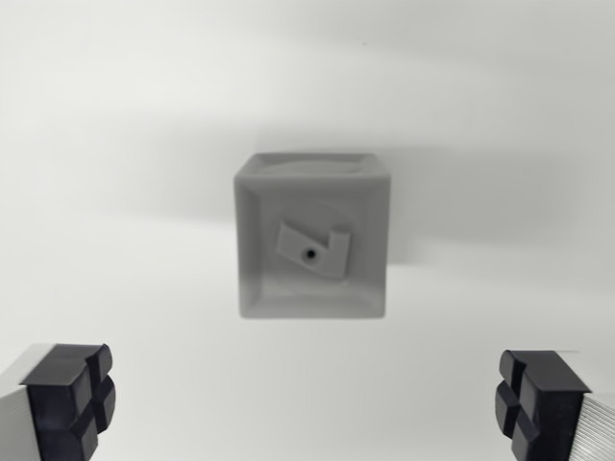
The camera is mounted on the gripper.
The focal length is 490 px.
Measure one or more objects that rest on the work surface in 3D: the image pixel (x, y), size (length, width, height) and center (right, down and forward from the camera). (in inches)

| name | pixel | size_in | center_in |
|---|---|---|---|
| gray square box | [312, 230] | [2.2, 2.1, 2.2] | [0.1, 0.0, 7.8] |

